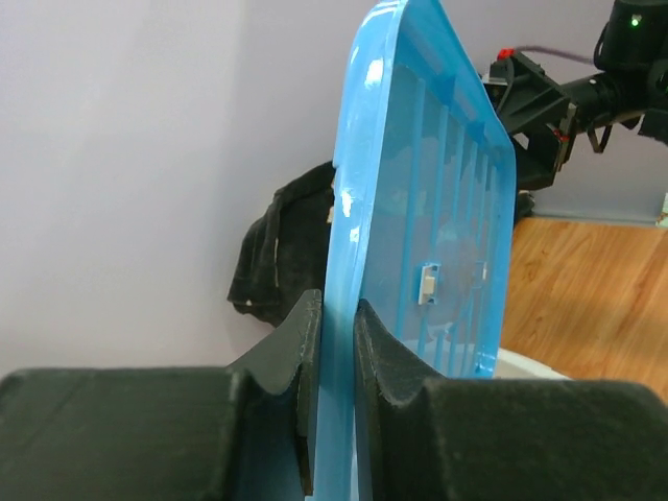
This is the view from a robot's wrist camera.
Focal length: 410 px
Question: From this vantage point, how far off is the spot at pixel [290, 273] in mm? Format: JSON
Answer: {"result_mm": 619}

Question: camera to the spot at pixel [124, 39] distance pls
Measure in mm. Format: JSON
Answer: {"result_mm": 541}

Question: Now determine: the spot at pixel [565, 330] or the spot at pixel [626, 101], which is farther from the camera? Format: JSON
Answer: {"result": "spot at pixel [565, 330]"}

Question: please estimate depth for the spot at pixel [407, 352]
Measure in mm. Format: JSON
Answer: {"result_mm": 93}

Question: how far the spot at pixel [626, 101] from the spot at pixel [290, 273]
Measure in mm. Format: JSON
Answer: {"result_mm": 462}

